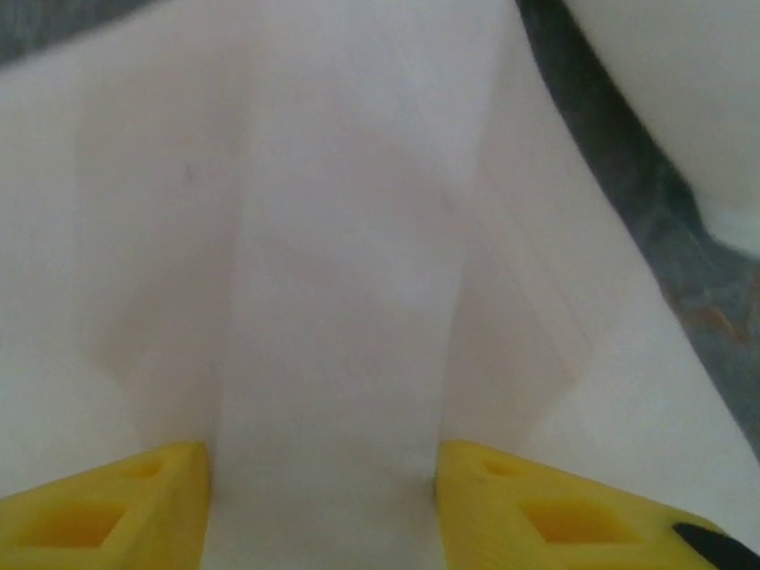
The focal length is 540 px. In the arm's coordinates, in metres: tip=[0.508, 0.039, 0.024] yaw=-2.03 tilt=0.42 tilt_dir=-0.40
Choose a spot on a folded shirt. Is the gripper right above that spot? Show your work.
Folded shirt: pixel (663, 58)
Spot straight below the gripper: (324, 459)
Offset right in the picture ≈ 0.047 m
Offset up in the picture ≈ 0.062 m
Picture right, in the arm's axes = (cos(yaw), sin(yaw)) = (cos(-2.03), sin(-2.03)) = (-0.443, -0.896)
Picture up, in the arm's axes = (-sin(yaw), cos(yaw)) = (0.896, -0.443)
Move = offset right × picture right + offset up × picture up = 0.047 × (-0.443, -0.896) + 0.062 × (0.896, -0.443) = (0.035, -0.070) m
New position = tip + move = (0.508, 0.039) + (0.035, -0.070) = (0.543, -0.031) m
Distance to move = √(0.035² + (-0.070)²) = 0.078 m
Lined up (within 0.02 m)? 0.078 ≥ 0.02, so no
